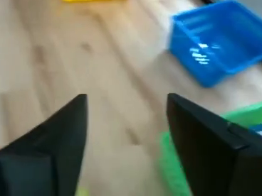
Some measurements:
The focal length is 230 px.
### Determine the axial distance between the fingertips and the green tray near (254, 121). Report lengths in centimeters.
approx. 12.3 centimeters

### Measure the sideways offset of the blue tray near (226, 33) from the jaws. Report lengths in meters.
right by 0.195 meters

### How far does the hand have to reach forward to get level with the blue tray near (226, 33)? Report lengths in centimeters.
approx. 31.0 centimeters

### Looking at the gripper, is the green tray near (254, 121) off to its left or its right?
right

